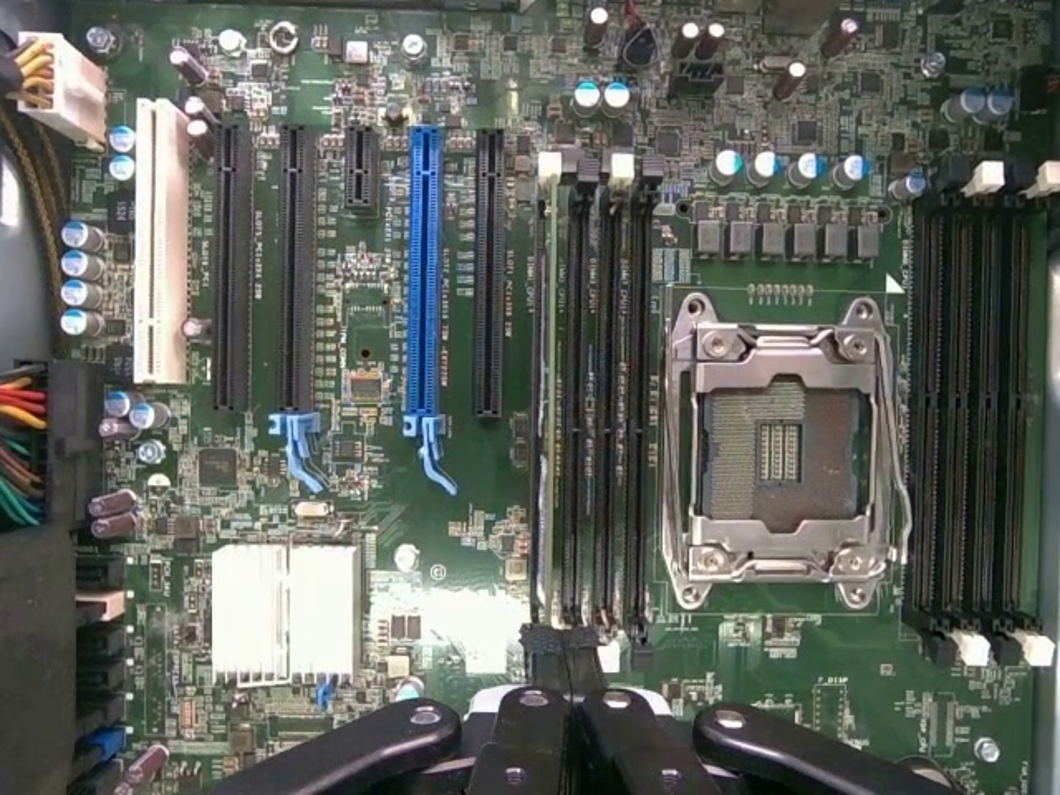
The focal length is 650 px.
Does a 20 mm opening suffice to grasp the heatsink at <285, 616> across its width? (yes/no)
no
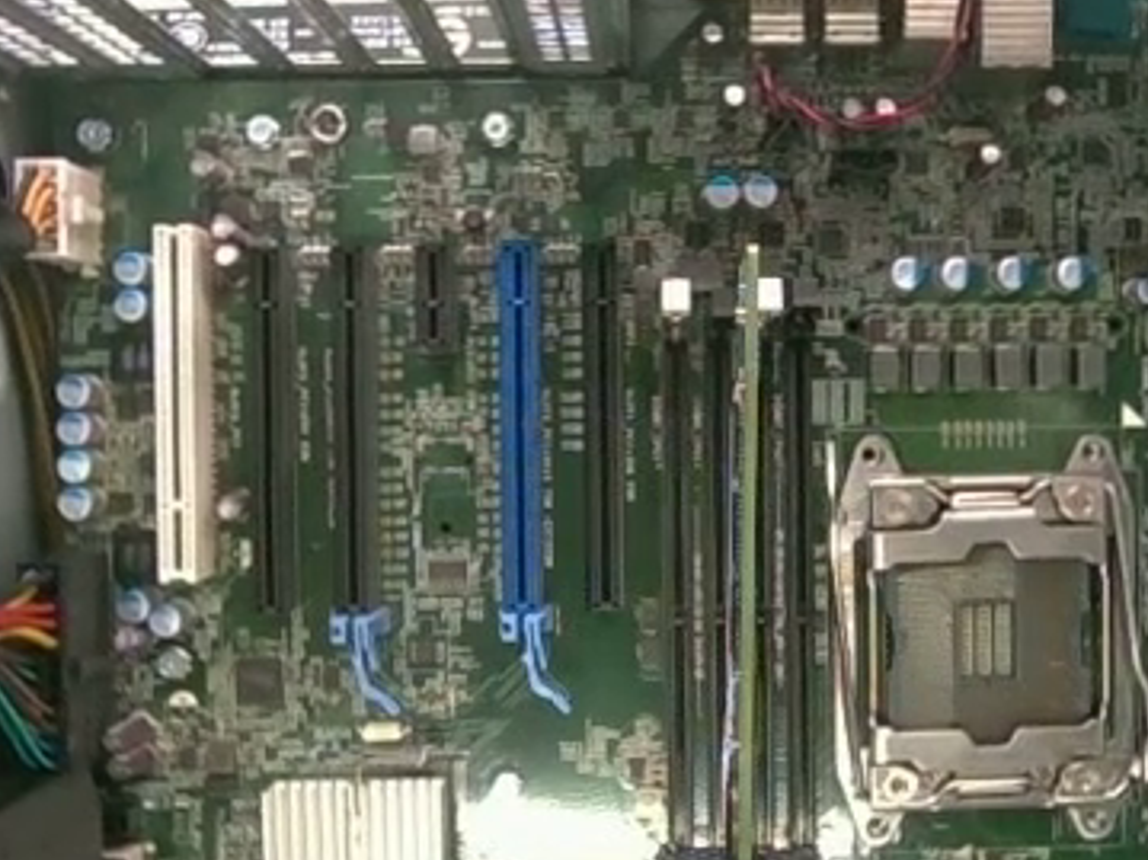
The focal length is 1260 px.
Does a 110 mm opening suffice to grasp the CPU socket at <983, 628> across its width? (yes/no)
yes
